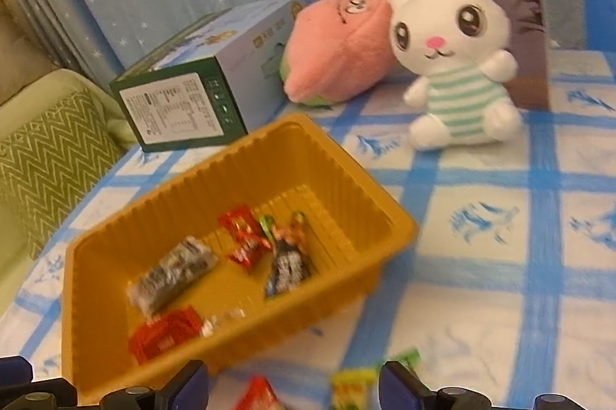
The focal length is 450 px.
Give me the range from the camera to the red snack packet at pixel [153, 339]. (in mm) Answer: 348 mm
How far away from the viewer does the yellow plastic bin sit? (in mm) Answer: 438 mm
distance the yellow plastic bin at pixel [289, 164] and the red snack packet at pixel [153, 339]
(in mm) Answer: 211 mm
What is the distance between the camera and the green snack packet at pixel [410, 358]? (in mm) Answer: 281 mm
